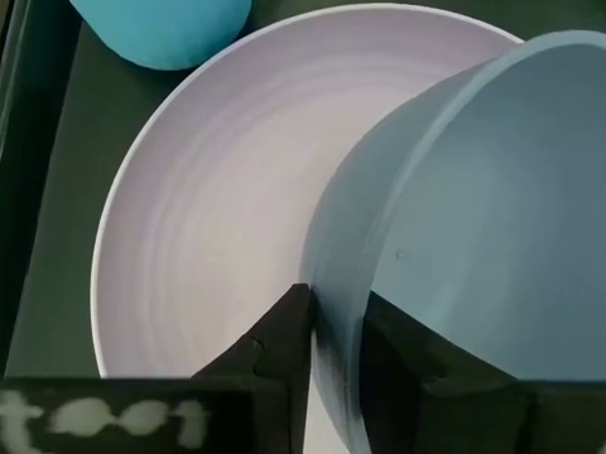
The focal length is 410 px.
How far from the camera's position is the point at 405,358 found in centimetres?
6.7

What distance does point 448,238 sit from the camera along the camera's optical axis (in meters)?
0.152

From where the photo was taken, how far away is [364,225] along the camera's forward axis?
83 millimetres

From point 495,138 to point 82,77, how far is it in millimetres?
175

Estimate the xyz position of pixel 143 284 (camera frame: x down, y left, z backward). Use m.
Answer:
(0.023, 0.065, -0.163)

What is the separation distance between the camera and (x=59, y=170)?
18.0 cm

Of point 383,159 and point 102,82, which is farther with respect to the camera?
point 102,82

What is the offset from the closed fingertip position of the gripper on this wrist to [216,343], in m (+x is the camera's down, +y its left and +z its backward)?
(0.028, 0.044, -0.059)

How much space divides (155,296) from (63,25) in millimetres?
132

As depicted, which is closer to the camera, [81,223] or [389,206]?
[389,206]

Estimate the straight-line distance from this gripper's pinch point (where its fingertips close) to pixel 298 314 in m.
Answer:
0.027

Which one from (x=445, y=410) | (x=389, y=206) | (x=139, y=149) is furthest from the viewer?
(x=139, y=149)

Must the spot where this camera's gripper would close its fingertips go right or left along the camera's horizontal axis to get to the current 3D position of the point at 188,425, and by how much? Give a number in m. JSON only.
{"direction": "left", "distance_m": 0.018}

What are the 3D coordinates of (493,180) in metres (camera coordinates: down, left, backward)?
(-0.016, -0.067, -0.146)

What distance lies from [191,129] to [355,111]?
0.071m

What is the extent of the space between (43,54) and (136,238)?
0.098m

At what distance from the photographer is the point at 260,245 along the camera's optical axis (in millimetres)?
173

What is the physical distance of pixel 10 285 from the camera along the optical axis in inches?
6.84

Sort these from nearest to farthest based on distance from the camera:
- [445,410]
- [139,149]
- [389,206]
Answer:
[445,410] < [389,206] < [139,149]

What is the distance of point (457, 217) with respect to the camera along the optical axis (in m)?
0.150

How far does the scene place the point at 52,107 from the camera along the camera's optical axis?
18.1 centimetres

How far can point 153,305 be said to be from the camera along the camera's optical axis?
164 mm

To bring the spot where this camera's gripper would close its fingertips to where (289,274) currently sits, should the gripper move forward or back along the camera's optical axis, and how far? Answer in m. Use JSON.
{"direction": "forward", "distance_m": 0.064}

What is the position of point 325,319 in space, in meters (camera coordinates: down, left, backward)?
(0.021, -0.005, -0.093)

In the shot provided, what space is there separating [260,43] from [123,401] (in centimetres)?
16.6

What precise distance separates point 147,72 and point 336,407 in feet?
0.547
